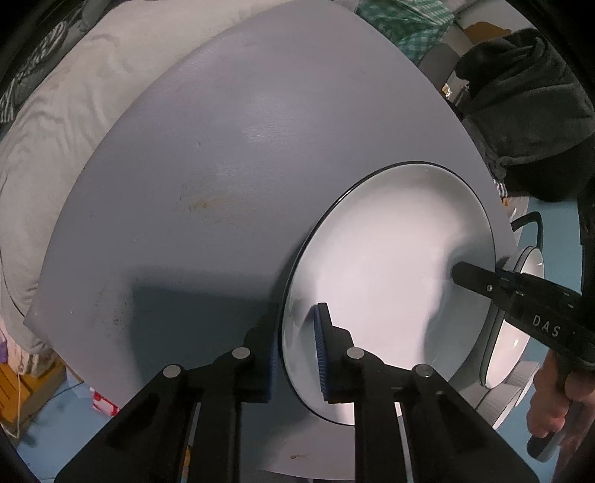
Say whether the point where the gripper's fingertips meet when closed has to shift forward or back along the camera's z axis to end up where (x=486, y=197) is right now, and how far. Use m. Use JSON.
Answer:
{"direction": "forward", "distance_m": 0.025}

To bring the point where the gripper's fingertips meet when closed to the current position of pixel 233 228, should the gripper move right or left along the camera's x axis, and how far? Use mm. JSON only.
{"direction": "left", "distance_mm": 31}

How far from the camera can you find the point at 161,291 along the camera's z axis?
0.336ft

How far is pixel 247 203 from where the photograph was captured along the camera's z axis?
108 mm

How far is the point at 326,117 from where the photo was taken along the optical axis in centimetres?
11.2

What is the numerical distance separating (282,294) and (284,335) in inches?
0.88

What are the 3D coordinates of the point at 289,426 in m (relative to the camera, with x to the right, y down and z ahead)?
(-0.006, 0.129, 0.133)

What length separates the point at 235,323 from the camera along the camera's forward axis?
0.114 metres

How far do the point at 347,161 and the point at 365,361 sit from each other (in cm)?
10.0

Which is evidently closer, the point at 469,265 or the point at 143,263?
the point at 143,263

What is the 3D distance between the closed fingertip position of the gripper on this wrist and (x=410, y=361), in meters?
0.098

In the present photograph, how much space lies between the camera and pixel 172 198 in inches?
3.87

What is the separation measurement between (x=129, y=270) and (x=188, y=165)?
6.3 cm

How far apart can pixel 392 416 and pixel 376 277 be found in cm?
8.5

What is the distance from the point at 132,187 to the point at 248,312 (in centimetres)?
9.0

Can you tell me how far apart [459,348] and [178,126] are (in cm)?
23.7

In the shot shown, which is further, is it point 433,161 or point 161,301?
point 433,161

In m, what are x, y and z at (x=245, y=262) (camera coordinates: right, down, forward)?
(-0.026, 0.006, 0.112)

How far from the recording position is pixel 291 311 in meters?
0.109

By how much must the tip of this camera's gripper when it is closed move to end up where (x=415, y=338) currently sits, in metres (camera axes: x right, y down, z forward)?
(0.084, 0.027, 0.010)

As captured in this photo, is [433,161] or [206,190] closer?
[206,190]

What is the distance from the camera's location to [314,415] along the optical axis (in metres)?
0.136

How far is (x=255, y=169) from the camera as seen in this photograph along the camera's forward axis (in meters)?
0.107

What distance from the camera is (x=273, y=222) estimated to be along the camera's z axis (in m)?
0.113

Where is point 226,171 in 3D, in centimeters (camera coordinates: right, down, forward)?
(-3.5, -3.9, 10.3)
